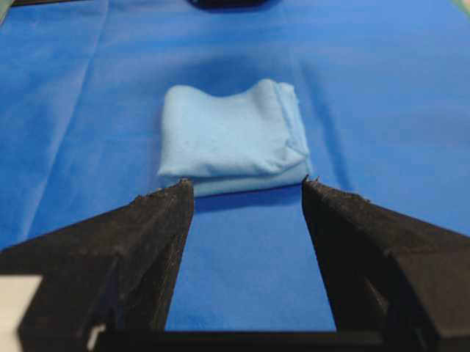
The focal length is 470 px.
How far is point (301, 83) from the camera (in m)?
0.550
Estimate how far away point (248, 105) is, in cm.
49.7
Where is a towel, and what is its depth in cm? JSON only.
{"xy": [233, 137], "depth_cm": 45.6}
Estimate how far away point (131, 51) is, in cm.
63.8
